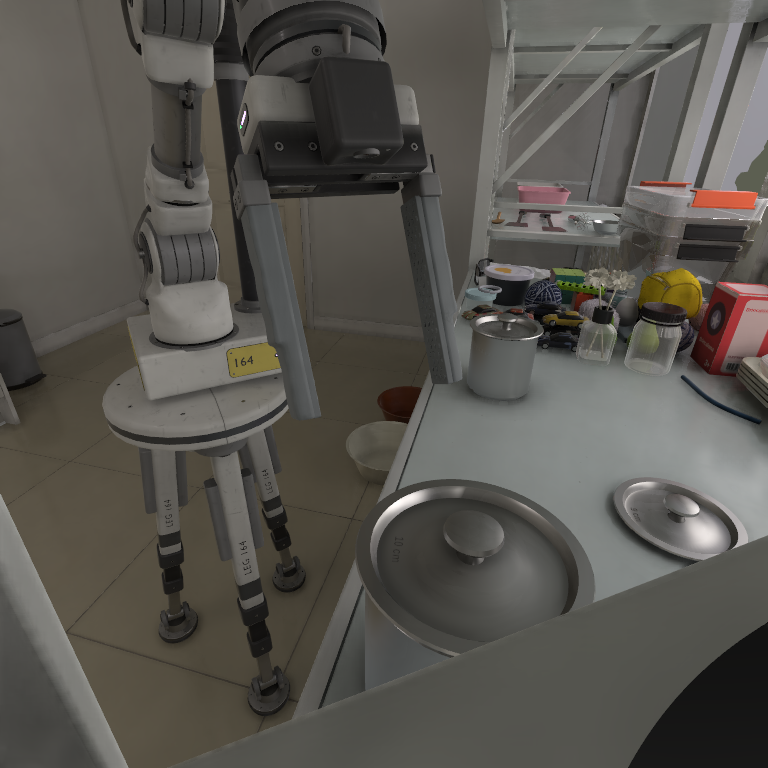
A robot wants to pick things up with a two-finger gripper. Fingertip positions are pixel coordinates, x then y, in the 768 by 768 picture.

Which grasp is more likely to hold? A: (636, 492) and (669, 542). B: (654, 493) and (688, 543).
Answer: B

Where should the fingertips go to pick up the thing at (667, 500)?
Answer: [[645, 503], [709, 531]]

